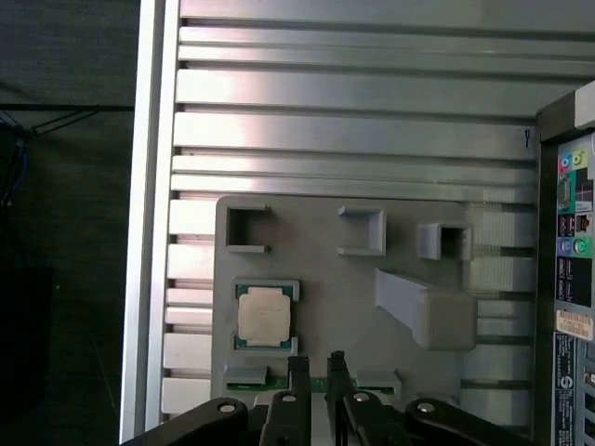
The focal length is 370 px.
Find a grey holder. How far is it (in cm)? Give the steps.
Location: (441, 316)
Endpoints: (416, 342), (431, 285)
Size in the image = sqrt((431 - 416)**2 + (342 - 285)**2) = 59 px
Physical size ~ 3.0 cm
Depth = focal length * physical size / size in the image = 370 * 3.0 / 59 = 18.8 cm
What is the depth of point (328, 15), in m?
0.336
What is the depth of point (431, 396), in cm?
32.0
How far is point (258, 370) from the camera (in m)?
0.313
